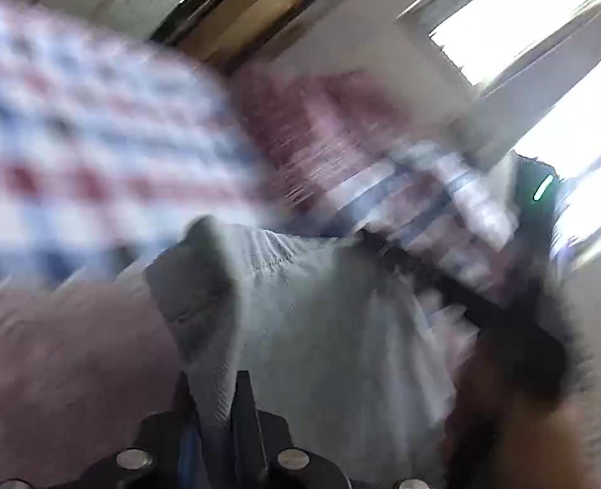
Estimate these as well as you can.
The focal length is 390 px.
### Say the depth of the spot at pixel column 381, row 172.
539 millimetres

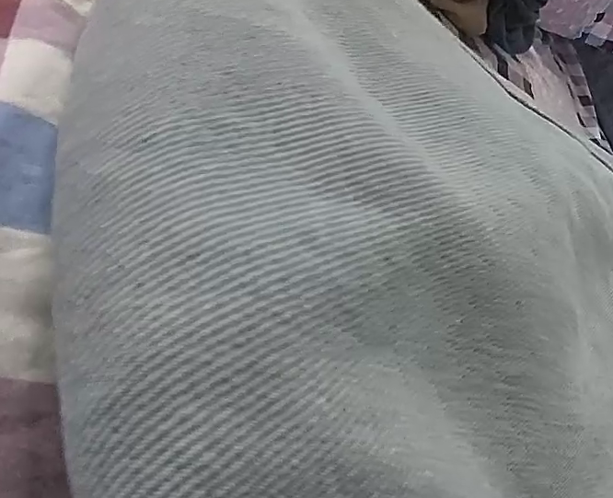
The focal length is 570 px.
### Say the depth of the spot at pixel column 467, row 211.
115 millimetres

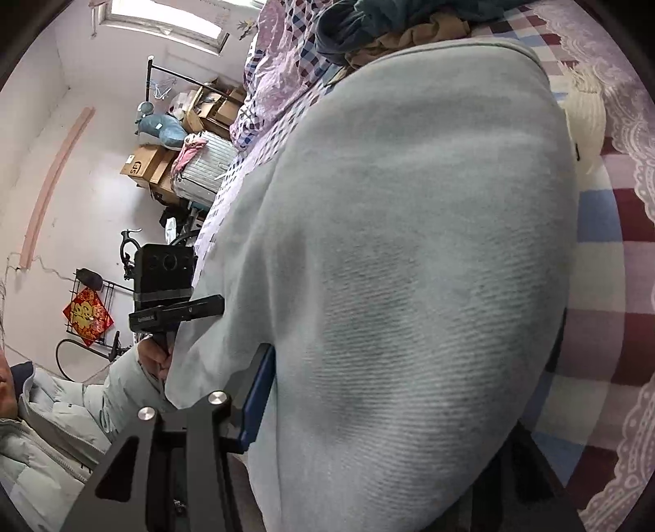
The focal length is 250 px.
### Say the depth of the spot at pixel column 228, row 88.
1270 millimetres

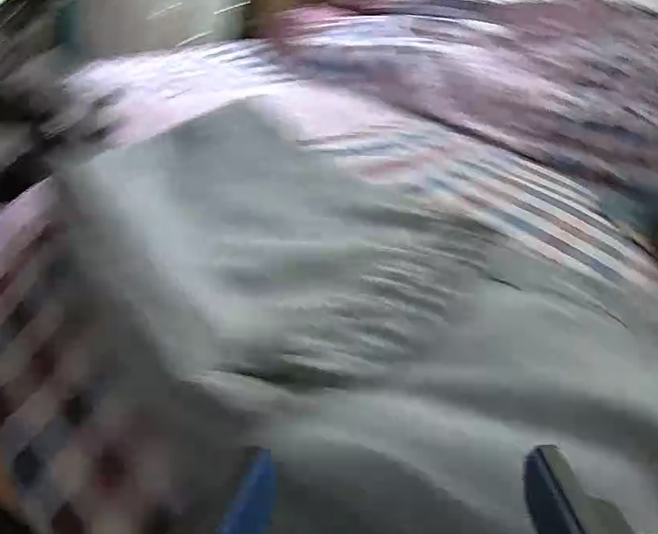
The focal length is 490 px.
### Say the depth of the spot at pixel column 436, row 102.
736 millimetres

